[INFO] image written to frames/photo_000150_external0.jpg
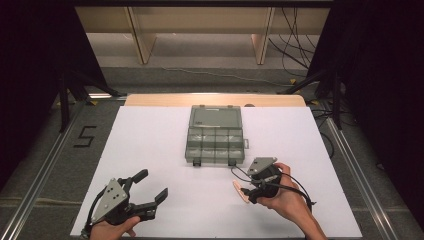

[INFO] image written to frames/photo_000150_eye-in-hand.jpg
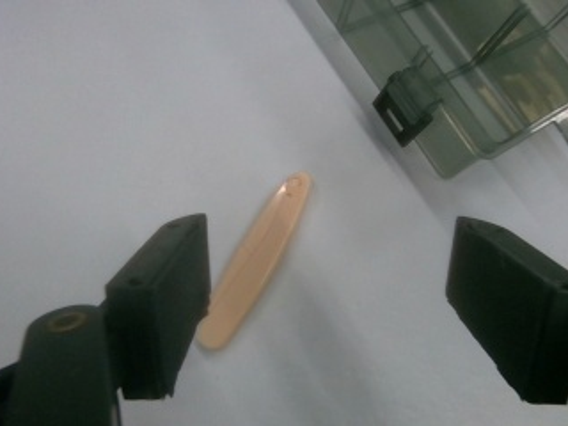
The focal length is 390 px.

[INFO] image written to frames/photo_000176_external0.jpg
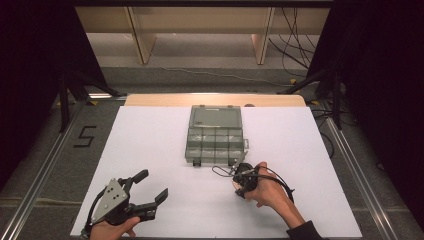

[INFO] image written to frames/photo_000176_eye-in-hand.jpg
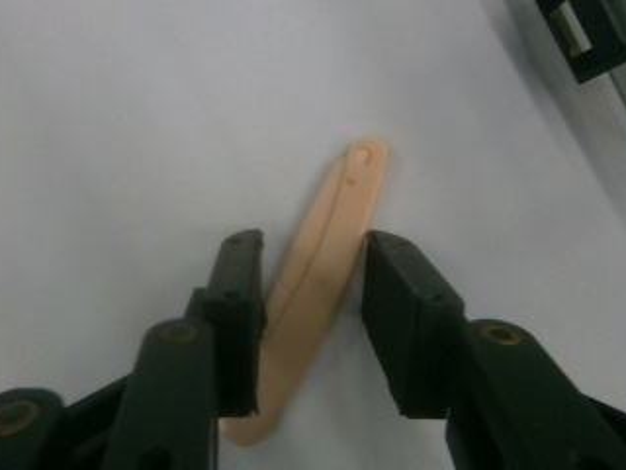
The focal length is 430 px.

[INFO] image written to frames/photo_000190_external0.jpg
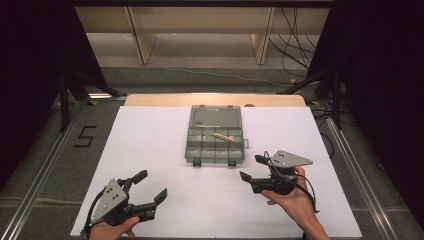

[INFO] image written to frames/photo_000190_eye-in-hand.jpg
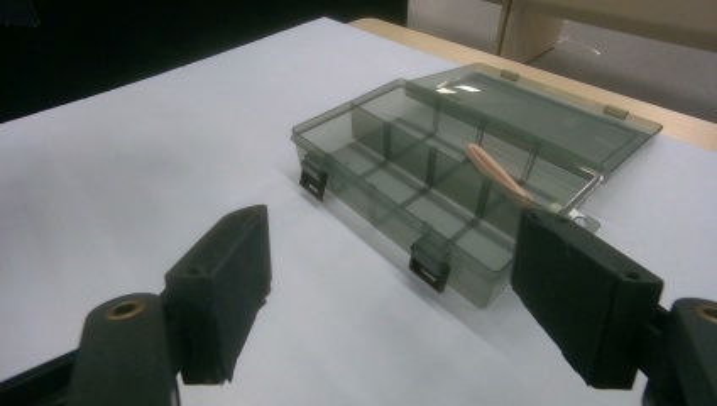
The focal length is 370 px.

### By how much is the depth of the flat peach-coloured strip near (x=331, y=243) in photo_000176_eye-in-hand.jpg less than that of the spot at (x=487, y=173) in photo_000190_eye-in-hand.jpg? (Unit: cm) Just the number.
19.0

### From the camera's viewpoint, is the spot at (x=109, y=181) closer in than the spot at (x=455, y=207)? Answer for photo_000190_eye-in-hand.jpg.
No.

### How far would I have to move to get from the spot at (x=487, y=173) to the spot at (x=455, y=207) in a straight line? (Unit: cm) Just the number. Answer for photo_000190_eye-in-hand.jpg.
4.3

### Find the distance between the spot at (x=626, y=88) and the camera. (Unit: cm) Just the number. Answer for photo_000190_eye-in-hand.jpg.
171.3

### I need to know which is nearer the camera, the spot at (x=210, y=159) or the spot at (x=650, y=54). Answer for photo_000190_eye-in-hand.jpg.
spot at (x=210, y=159)

